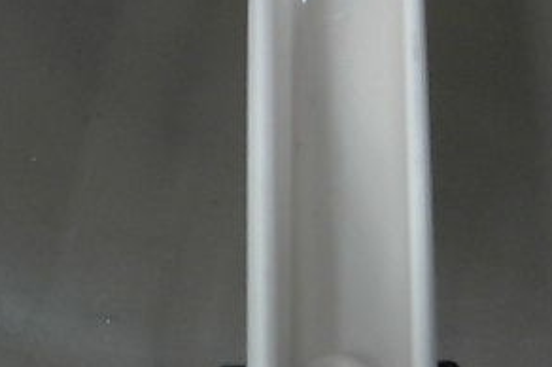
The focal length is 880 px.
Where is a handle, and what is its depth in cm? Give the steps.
Location: (341, 171)
Opposite edges: (249, 230), (429, 225)
Apparent size = √((429 − 249)² + (230 − 225)²) = 180 px
Actual size ≈ 2.9 cm
Distance = focal length × actual size ÷ apparent size = 880 × 2.9 ÷ 180 = 14.2 cm
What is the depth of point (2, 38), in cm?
22.0
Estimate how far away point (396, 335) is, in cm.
14.2
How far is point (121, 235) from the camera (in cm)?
21.8
